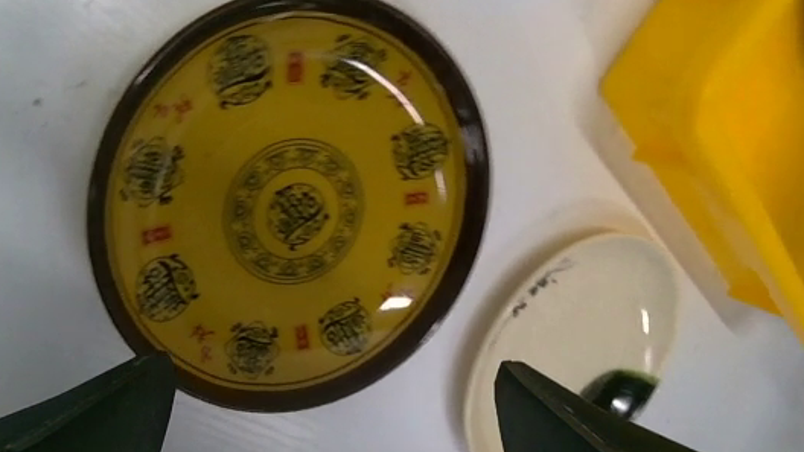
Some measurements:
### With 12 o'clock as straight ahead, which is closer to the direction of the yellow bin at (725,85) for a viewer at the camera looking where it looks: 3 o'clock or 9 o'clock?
3 o'clock

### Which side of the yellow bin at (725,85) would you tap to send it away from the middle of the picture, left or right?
Left

